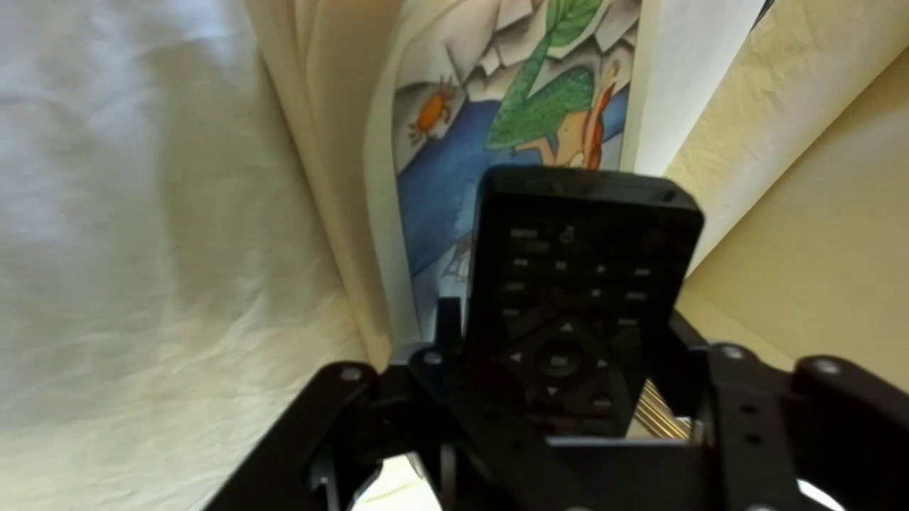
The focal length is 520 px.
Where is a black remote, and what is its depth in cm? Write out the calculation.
Location: (585, 233)
Opposite edges: (469, 290), (671, 312)
Size in pixels = √((671 - 469)² + (312 - 290)²) = 203 px
Real size ≈ 5.4 cm
Distance = focal length · real size / size in pixels = 520 · 5.4 / 203 = 13.8 cm
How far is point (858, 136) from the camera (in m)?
1.07
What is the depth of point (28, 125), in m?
0.10
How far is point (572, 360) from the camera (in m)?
0.14
